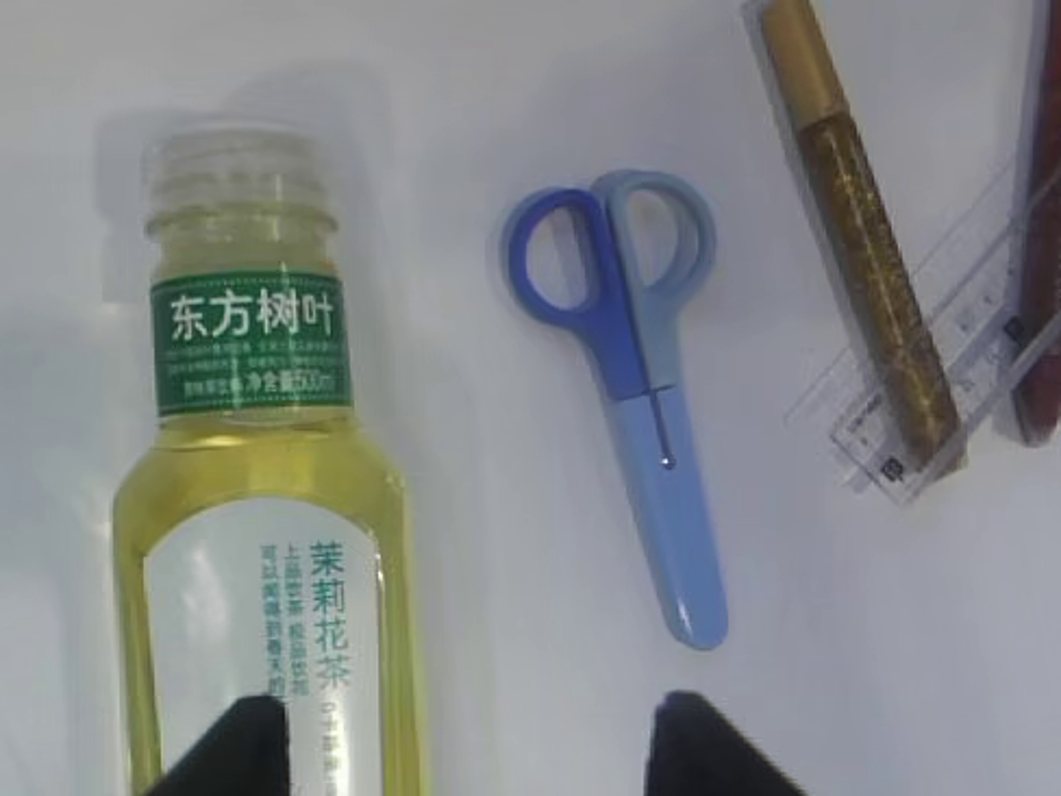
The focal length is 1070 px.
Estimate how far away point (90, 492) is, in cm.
25.5
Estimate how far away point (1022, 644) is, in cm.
29.6
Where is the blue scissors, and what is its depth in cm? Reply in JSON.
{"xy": [627, 316], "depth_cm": 26.9}
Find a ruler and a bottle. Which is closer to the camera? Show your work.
Ruler: at (975, 327), depth ≈ 28.4 cm
Bottle: at (259, 520), depth ≈ 20.1 cm
Compare the depths: 20.1 < 28.4
Answer: bottle
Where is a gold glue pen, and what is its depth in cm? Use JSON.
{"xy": [907, 359], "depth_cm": 27.7}
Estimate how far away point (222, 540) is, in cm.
20.0
